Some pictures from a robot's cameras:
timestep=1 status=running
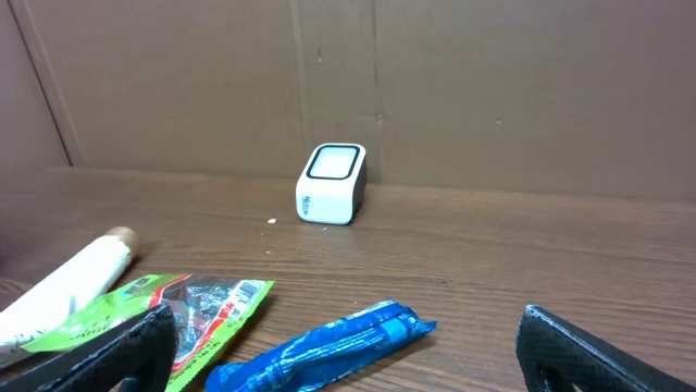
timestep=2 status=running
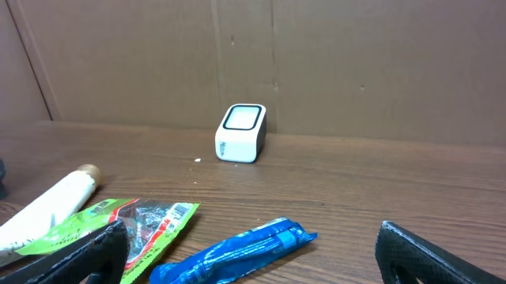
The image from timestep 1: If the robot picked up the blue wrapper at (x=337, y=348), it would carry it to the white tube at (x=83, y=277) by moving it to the left in the frame.
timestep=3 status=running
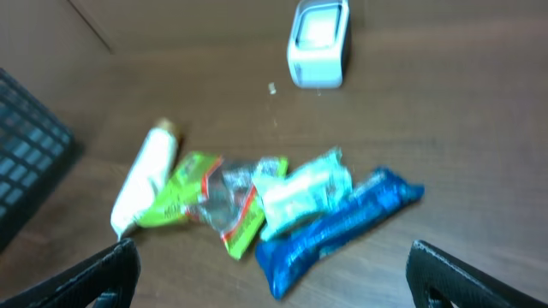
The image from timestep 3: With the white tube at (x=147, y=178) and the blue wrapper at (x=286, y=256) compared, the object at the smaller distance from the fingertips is the blue wrapper.
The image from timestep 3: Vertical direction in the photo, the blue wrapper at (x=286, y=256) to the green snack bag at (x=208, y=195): up.
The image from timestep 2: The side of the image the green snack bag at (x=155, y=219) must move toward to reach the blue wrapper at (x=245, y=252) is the right.
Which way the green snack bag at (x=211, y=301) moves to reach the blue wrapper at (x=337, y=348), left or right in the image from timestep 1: right.
